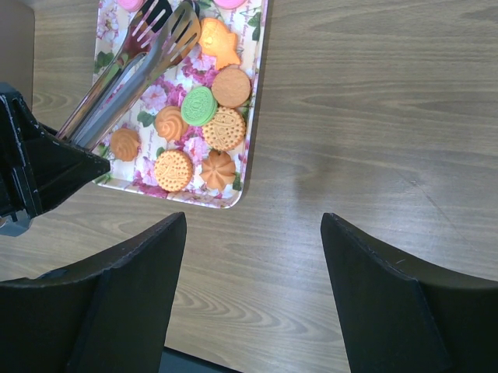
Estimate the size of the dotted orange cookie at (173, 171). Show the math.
Real span: about 4.7 cm
Edges: (173, 150), (173, 191)
Span in the image = 191 - 150 = 41 px
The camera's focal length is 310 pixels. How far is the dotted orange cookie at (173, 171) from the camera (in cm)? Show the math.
Depth = focal length * real span / span in the image = 310 * 4.7 / 41 = 35.5 cm
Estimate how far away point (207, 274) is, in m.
0.359
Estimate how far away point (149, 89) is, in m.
0.362
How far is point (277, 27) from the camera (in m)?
0.316
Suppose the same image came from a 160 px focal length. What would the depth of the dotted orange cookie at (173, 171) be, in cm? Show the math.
Depth = focal length * real span / span in the image = 160 * 4.7 / 41 = 18.3 cm
